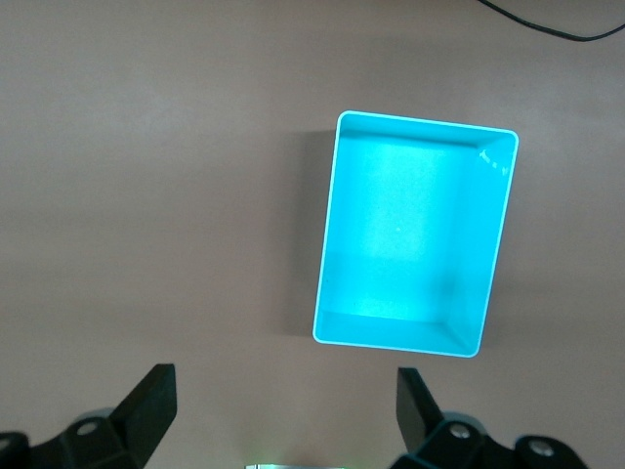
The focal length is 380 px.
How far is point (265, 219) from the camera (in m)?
0.613
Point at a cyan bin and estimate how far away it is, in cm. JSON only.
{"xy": [411, 224], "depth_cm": 61.5}
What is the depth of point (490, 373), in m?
0.656
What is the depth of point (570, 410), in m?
0.666
